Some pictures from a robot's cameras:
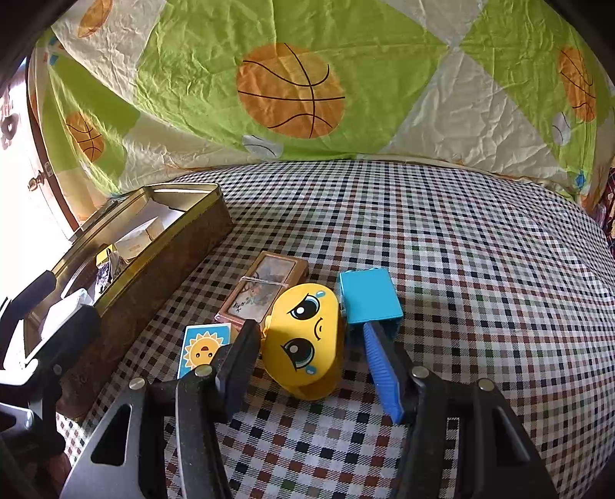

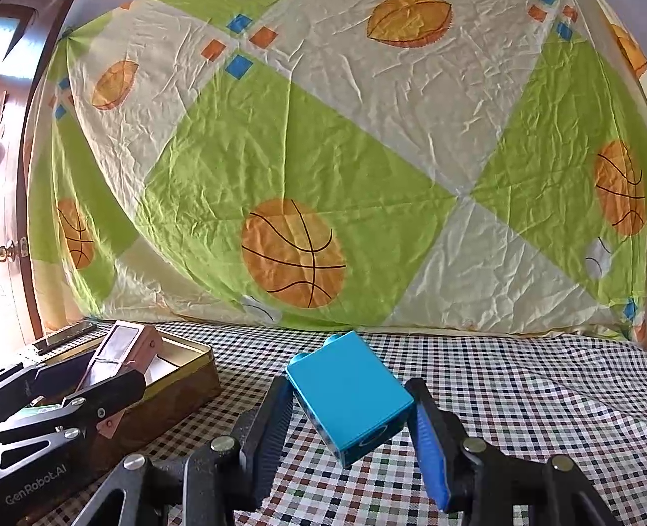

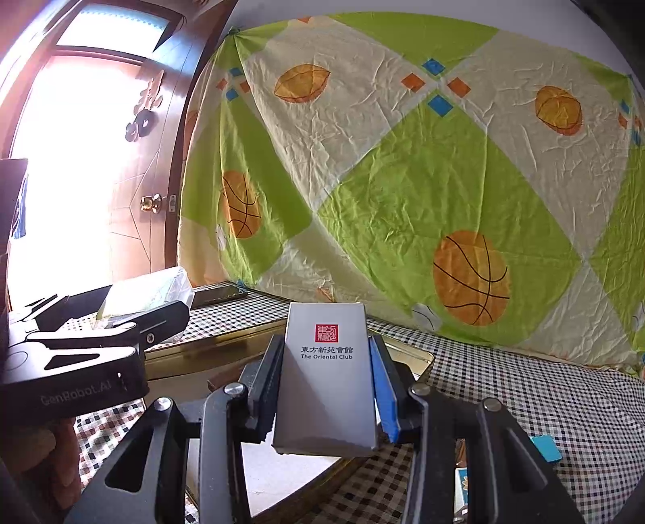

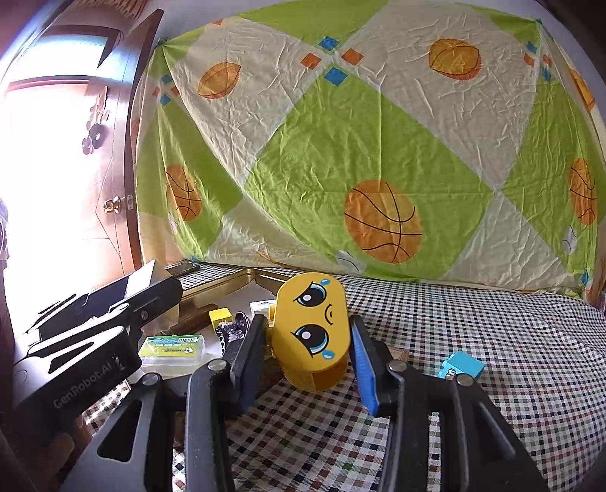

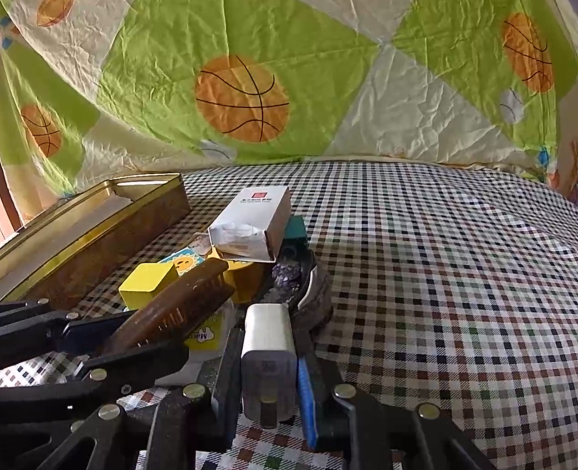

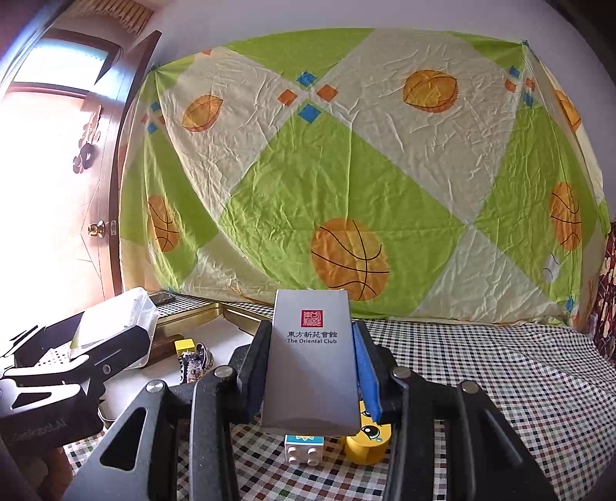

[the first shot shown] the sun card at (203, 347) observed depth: 116 mm.
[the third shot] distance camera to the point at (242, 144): 515 mm.
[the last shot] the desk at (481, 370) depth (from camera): 261 mm.
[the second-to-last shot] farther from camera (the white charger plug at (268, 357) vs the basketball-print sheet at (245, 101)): The basketball-print sheet.
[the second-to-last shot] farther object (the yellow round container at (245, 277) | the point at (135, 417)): The yellow round container at (245, 277).
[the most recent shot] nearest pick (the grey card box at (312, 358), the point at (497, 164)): The grey card box at (312, 358).
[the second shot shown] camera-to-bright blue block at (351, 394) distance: 96 mm.
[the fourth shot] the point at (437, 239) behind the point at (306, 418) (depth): 219 mm.
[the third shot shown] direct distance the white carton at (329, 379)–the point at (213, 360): 217 mm.
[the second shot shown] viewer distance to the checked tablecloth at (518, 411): 235 mm.
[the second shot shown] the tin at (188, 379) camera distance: 270 mm.
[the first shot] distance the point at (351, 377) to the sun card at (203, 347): 87 mm.
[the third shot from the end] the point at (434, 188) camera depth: 369 mm.
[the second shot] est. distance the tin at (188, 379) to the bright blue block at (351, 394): 236 mm.
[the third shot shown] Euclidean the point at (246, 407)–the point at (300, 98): 565 mm.
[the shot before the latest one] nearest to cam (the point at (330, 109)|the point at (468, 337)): The point at (468, 337).
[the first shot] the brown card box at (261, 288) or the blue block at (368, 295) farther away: The brown card box.
